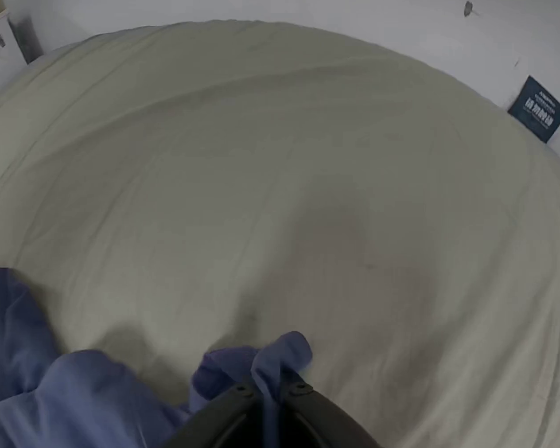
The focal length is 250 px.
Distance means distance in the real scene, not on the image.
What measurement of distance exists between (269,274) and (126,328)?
9.2 centimetres

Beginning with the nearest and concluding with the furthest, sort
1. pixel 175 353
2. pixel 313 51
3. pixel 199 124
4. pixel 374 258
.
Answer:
pixel 175 353 < pixel 374 258 < pixel 199 124 < pixel 313 51

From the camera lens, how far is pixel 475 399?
0.106 meters

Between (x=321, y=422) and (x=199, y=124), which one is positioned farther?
(x=199, y=124)

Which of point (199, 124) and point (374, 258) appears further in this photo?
point (199, 124)

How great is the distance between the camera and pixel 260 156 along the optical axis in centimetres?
19.4

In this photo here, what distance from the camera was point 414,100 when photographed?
284mm

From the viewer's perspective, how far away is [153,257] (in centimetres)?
14.5

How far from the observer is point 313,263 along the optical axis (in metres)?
0.150

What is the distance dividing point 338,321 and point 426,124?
253mm

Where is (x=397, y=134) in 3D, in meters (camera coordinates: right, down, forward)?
(0.116, -0.093, 0.229)

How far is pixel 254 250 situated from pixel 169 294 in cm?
5.8

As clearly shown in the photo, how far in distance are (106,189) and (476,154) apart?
1.256ft

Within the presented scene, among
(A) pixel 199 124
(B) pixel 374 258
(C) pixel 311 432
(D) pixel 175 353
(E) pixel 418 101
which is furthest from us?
(E) pixel 418 101

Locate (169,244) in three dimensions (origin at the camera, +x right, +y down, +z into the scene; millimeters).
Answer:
(-71, 11, 150)

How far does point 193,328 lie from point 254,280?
0.045 metres

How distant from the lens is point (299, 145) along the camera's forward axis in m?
0.204

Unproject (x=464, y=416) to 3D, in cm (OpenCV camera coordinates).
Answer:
(12.5, 11.7, 10.1)

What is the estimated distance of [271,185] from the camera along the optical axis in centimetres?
17.9

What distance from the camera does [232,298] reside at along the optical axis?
13.6 cm

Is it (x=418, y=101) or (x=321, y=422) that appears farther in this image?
(x=418, y=101)

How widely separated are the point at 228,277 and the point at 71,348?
11.6cm

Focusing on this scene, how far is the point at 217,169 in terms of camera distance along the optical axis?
0.184 m
